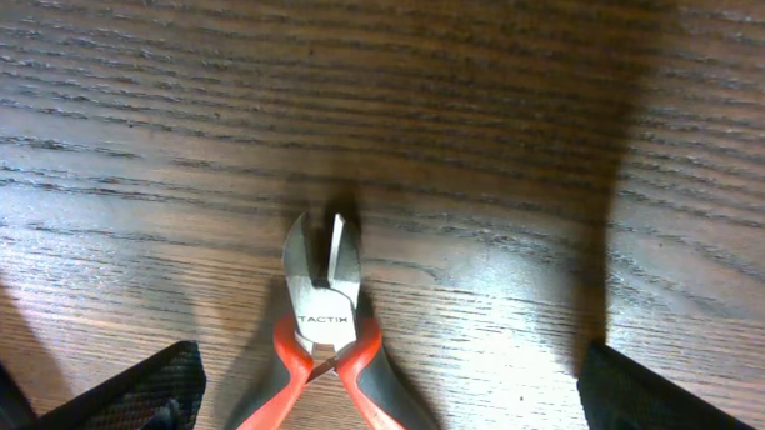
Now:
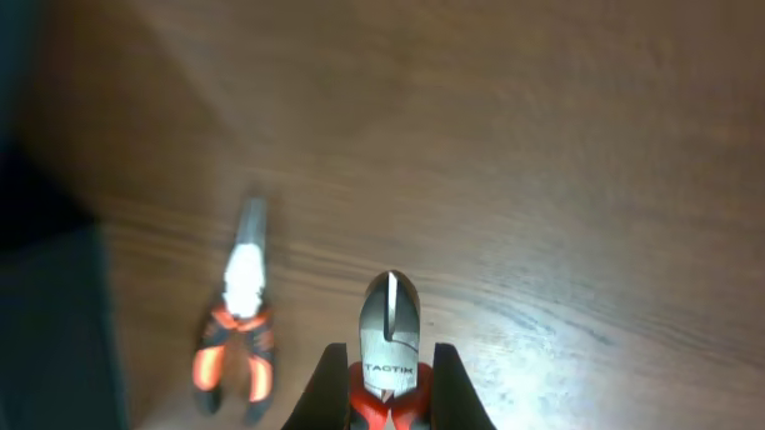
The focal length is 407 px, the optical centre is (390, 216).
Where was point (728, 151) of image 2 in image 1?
out of view
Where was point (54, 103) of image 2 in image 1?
out of view
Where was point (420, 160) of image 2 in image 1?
out of view
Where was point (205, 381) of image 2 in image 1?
out of view
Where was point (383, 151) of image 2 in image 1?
out of view
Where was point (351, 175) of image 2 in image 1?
out of view
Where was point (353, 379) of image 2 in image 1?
on the gripper
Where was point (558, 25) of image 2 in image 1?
out of view
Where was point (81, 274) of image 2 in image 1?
out of view
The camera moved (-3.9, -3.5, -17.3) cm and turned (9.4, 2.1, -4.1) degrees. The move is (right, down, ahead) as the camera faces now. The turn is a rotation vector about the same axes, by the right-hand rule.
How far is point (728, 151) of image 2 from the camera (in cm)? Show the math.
Same point in image 1: out of view, so can't triangulate
Depth ≈ 21.7 cm
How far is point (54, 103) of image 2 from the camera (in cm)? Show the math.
Same point in image 1: out of view, so can't triangulate
Depth ≈ 23.5 cm
